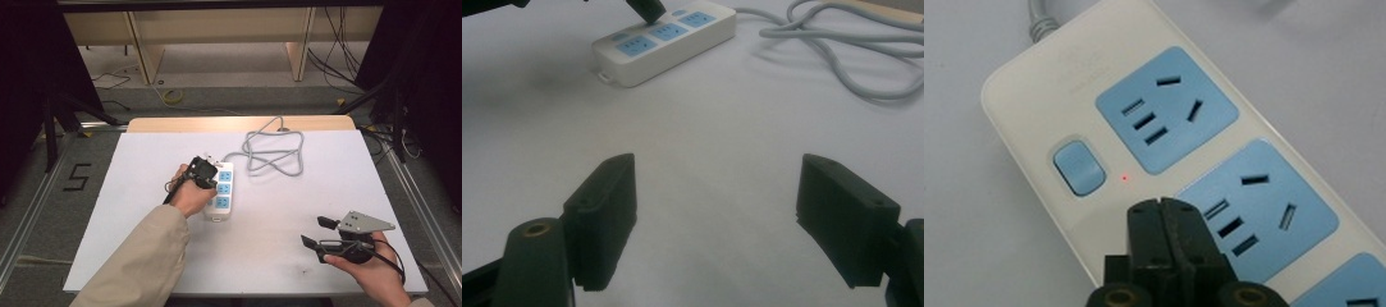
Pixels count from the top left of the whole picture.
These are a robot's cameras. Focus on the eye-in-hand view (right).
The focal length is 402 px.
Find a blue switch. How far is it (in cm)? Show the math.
Location: (1078, 169)
Edges: (1062, 178), (1093, 157)
Size in pixels = sqrt((1093 - 1062)**2 + (178 - 157)**2) = 37 px
Physical size ~ 1.2 cm
Depth = focal length * physical size / size in pixels = 402 * 1.2 / 37 = 13.0 cm
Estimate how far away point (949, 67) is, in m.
0.180
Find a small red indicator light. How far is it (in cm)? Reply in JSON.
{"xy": [1124, 178], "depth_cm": 12.2}
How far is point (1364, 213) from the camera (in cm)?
13.7
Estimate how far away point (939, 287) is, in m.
0.149
